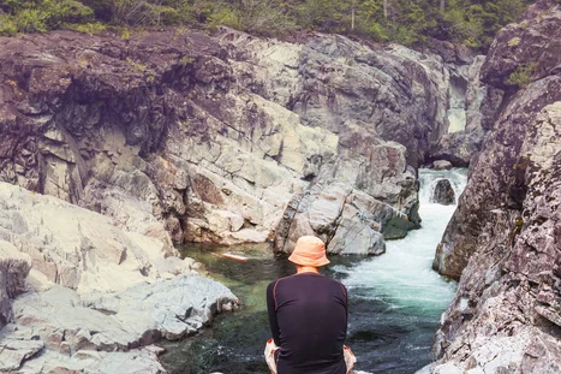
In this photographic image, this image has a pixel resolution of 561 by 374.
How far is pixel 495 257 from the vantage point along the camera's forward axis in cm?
1462

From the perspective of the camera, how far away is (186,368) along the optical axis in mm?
15685

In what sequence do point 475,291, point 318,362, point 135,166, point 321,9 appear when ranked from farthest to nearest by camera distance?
point 321,9 → point 135,166 → point 475,291 → point 318,362

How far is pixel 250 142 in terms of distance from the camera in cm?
3410

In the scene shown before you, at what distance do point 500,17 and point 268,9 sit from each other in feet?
74.0

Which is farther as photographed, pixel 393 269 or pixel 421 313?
pixel 393 269

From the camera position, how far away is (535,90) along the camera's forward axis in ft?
98.0

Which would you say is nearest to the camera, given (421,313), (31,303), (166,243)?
(31,303)

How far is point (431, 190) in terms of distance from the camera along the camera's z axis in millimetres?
36641

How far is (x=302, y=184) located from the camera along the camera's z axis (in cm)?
3211

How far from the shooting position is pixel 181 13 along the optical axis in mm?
39681

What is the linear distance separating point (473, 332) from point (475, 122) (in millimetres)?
37463

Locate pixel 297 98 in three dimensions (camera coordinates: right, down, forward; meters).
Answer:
(1.06, -5.62, 38.93)

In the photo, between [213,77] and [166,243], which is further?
[213,77]

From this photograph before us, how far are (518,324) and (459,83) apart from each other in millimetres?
44205

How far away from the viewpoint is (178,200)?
98.1 ft

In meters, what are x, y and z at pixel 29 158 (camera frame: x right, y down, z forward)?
(-10.88, -1.25, 26.94)

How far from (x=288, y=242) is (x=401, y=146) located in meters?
12.7

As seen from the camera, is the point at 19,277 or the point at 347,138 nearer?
the point at 19,277

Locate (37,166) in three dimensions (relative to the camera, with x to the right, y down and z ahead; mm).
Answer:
(-10618, -896, 27188)

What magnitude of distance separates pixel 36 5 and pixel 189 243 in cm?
1531

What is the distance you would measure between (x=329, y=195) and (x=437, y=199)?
981 cm

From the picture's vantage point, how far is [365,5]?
164 ft
